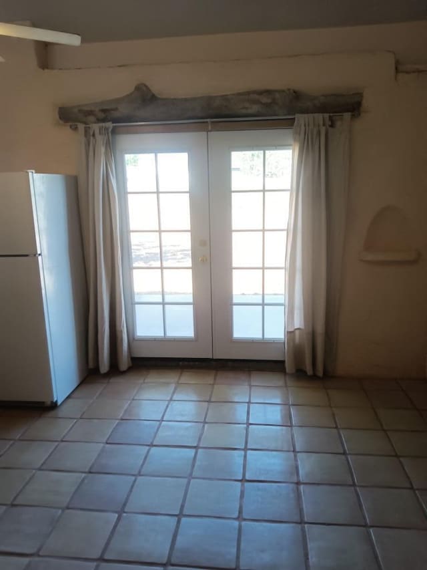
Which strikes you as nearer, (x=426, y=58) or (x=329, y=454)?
(x=329, y=454)

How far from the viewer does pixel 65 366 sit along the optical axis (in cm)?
303

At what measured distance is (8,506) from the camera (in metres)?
2.01

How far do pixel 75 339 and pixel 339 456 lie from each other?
2055 mm

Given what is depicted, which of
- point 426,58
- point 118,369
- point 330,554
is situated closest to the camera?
point 330,554

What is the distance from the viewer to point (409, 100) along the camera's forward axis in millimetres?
2838

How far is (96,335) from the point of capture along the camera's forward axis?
333 cm

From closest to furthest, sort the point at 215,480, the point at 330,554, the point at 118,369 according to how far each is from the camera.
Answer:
the point at 330,554 → the point at 215,480 → the point at 118,369

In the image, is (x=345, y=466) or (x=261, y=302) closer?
(x=345, y=466)

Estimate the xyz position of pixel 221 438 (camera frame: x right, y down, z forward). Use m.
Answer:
(0.05, 0.95, 2.53)

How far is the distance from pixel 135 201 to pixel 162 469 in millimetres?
2005

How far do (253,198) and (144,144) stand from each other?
94cm

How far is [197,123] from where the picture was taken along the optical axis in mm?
3072

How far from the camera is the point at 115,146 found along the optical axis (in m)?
3.20

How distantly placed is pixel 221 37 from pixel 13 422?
9.98 ft

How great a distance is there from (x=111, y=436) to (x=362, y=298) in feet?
6.77

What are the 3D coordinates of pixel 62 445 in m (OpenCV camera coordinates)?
(-0.92, 0.97, 2.49)

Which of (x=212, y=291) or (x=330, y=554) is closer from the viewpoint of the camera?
(x=330, y=554)

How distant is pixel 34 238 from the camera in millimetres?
2648

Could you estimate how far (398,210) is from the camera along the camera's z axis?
3.03 m

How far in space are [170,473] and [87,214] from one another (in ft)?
6.60

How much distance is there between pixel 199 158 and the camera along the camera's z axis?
3.16 metres

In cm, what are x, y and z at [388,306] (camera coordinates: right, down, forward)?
(134, 16, 315)
